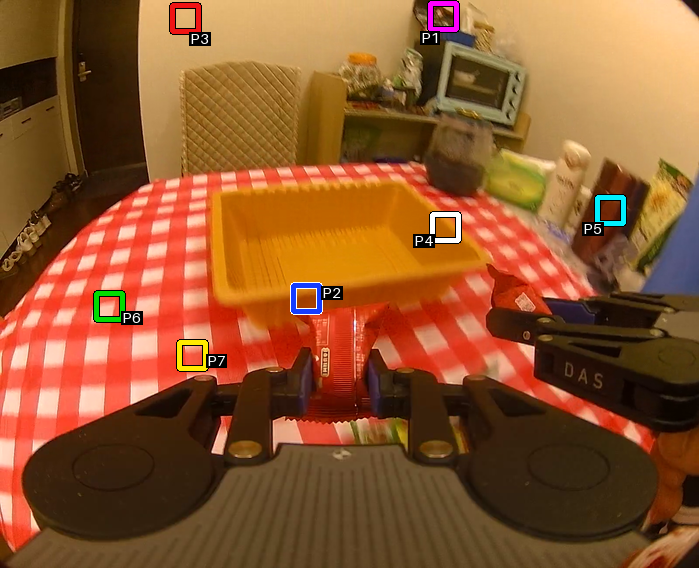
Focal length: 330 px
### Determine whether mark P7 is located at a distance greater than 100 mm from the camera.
yes

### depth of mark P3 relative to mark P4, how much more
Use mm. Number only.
495

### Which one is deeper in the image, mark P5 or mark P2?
mark P5

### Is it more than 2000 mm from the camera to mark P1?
no

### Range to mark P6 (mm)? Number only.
295

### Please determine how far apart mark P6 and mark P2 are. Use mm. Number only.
228

